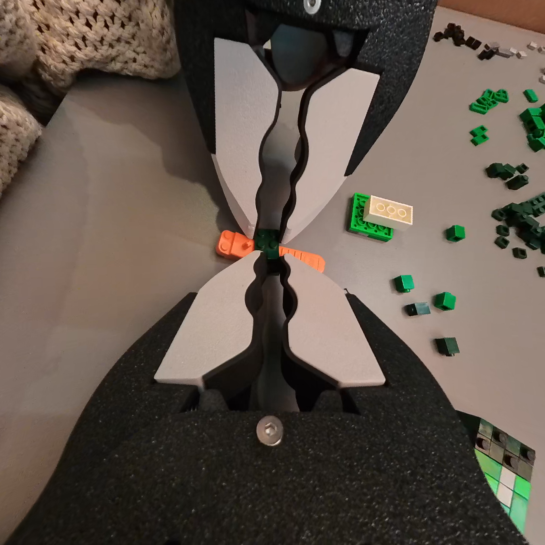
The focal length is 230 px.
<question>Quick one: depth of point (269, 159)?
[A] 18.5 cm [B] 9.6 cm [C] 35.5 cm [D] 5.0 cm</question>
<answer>[A]</answer>
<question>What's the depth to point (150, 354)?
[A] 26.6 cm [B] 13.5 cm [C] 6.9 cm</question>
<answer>[C]</answer>
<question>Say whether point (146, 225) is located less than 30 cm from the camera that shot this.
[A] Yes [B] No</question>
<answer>[A]</answer>
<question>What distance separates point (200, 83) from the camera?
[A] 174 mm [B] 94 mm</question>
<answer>[B]</answer>
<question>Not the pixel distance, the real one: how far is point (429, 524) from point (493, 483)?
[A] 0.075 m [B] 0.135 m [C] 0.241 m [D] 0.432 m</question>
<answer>[B]</answer>
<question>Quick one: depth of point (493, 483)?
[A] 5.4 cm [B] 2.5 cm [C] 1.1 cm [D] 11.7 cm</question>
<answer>[D]</answer>
